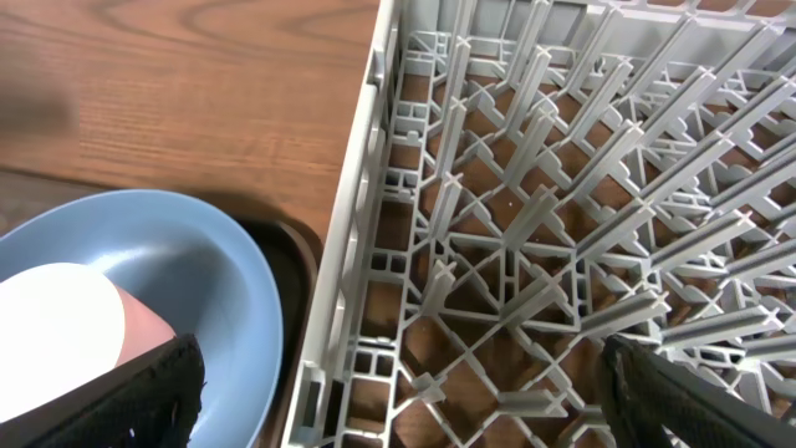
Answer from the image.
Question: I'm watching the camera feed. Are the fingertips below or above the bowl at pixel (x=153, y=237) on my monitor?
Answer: below

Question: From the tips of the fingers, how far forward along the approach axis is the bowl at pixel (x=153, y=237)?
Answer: 0.176 metres

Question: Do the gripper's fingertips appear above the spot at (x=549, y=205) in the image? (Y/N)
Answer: N

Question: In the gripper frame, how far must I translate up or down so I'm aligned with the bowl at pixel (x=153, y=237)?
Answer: down by 0.054 metres

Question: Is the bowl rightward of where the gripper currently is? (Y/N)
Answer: N

